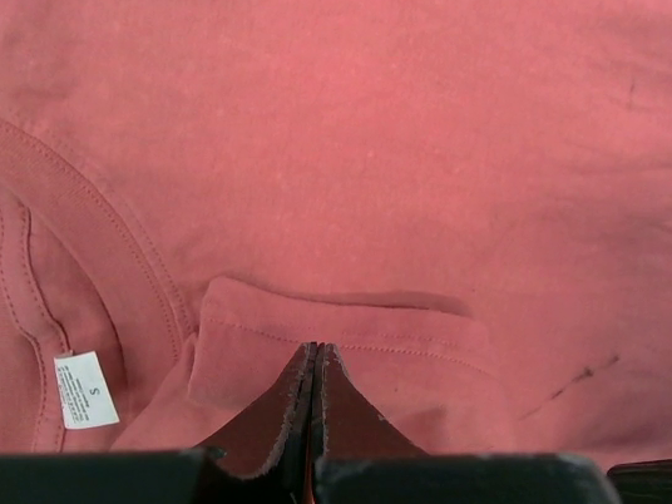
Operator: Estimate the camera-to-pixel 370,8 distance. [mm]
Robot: 184 mm
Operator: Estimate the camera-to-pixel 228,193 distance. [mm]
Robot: 182 mm
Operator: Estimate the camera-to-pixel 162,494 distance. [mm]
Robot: 32 mm
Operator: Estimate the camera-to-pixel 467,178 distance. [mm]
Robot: 196 mm
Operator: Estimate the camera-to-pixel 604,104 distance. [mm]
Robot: 202 mm
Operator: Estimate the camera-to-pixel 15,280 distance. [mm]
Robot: 169 mm
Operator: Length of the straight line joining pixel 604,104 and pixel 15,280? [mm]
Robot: 236 mm
